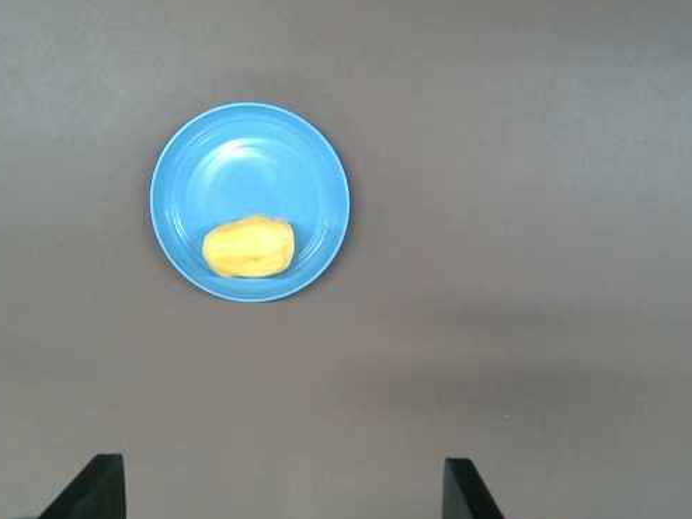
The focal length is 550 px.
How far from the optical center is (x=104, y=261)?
560mm

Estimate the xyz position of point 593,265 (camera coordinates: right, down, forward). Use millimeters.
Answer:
(268, 7, 598)

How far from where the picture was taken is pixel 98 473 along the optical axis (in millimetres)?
132

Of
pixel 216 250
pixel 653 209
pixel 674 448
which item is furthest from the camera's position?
pixel 674 448

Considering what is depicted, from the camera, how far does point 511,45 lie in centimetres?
55.9

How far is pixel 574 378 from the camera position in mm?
615

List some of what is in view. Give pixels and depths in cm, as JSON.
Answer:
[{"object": "potato", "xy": [249, 246], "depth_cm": 51.8}]

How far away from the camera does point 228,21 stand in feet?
1.755

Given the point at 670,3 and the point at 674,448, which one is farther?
the point at 674,448

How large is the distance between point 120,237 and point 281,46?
25.6 cm

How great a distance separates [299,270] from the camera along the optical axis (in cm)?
55.7

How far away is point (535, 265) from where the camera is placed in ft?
1.947

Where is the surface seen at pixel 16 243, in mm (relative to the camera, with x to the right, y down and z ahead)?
(-345, -17, 551)

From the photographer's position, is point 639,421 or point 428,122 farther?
point 639,421

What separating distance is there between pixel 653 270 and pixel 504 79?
26.5 cm

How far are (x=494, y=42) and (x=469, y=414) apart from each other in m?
0.398

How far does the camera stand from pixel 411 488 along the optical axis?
62.1cm

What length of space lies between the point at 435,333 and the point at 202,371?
0.258 m
